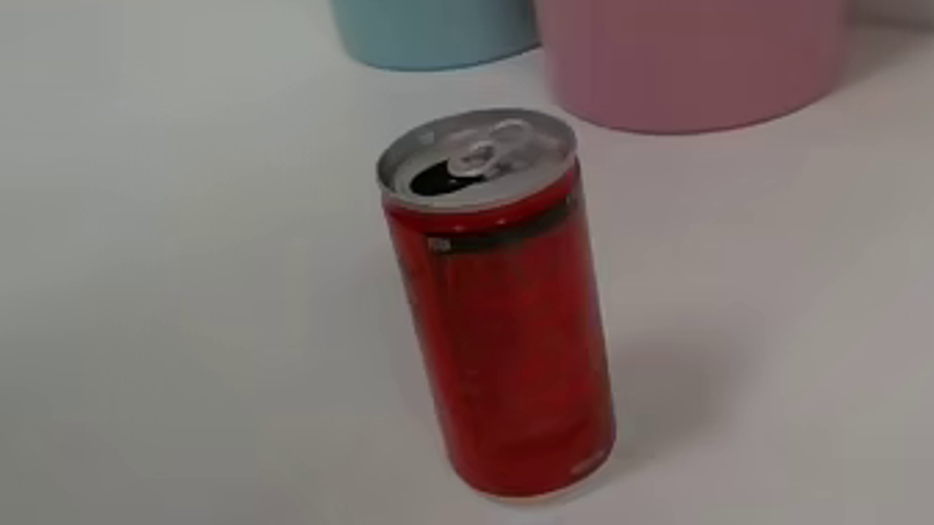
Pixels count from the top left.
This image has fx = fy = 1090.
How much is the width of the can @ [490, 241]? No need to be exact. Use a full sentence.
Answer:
The width of the can @ [490, 241] is 5cm.
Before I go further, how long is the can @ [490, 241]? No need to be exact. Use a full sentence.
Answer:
The maximum extent of the can @ [490, 241] is roughly 11cm.
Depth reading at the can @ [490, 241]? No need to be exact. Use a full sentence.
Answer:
The camera is separated from the can @ [490, 241] by 27cm.
